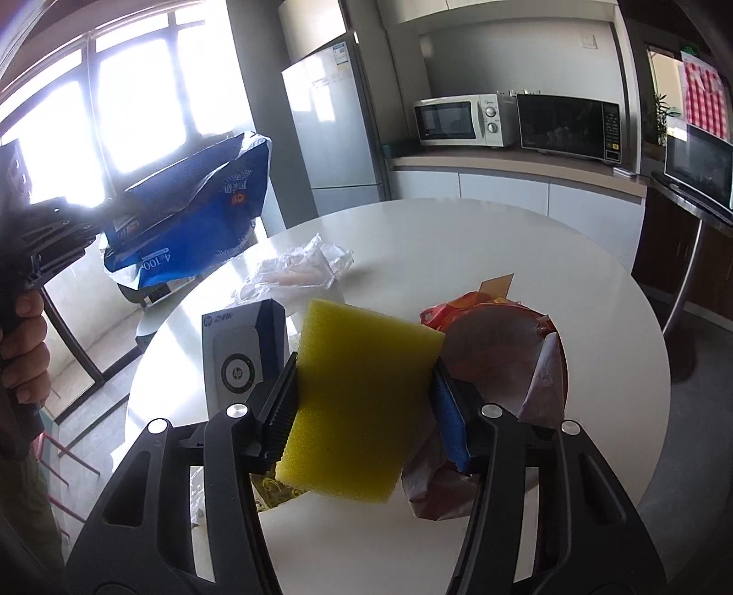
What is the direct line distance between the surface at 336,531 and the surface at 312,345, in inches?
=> I get 5.7in.
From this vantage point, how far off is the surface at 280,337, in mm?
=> Depth: 198mm.
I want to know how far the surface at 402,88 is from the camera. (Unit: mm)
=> Roughly 1196mm.
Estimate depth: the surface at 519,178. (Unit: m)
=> Around 0.878m.
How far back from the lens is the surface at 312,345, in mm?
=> 105mm or so.
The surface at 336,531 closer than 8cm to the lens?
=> no
